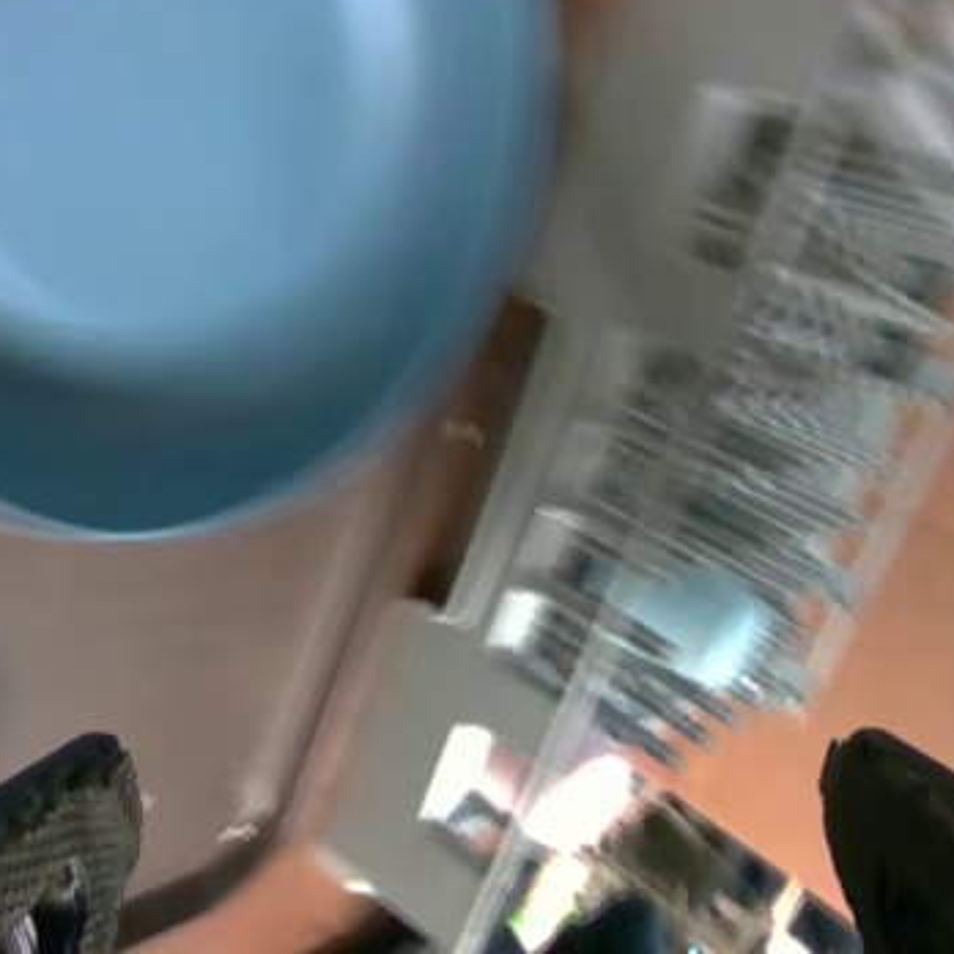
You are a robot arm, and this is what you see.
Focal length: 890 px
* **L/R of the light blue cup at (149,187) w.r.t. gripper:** left
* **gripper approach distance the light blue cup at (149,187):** 17.9 cm
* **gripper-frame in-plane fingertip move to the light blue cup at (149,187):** 8.8 cm left, 3.3 cm up
